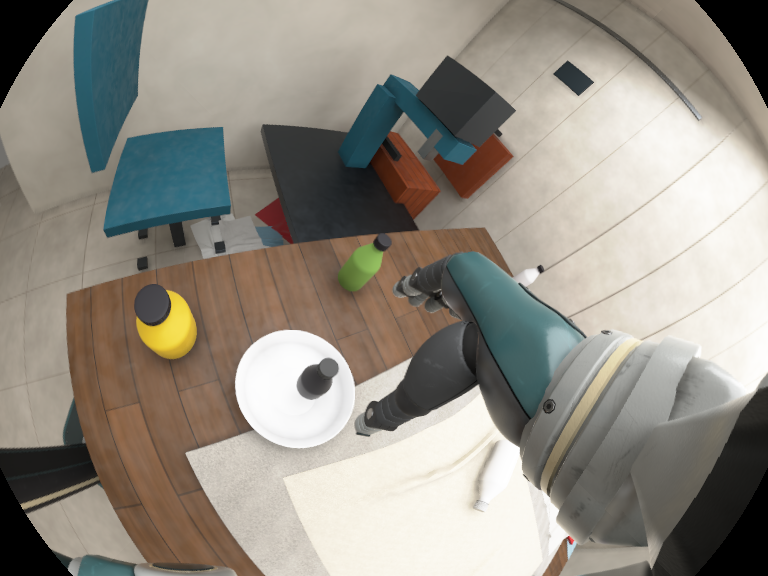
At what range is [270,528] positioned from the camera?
0.288 m

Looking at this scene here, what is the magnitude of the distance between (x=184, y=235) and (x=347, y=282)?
1.078 m

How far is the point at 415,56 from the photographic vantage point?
1157 mm

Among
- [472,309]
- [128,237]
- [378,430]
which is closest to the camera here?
[472,309]

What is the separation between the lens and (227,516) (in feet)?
0.860

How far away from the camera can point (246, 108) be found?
1065 mm

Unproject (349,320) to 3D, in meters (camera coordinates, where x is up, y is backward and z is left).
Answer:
(-0.077, -0.599, 0.082)

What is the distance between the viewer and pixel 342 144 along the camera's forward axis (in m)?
1.206

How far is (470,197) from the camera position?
150.4cm

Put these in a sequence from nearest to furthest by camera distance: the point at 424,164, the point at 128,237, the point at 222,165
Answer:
the point at 222,165 → the point at 128,237 → the point at 424,164

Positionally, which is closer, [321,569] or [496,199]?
[321,569]

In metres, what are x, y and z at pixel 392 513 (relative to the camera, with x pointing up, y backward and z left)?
(-0.497, -0.409, -0.019)

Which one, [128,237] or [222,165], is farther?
[128,237]

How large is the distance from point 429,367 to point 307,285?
0.522 m

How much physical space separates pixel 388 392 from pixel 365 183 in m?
1.042

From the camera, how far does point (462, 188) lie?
1.448 metres

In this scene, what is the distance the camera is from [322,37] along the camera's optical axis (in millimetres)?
851

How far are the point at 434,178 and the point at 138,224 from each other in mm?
1725

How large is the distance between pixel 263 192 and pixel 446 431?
5.472 ft

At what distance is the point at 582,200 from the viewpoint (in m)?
0.980

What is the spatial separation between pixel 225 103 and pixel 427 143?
1.147 metres

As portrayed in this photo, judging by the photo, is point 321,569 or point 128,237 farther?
point 128,237

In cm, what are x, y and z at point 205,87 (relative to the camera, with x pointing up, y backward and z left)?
(103.9, -79.6, 92.5)
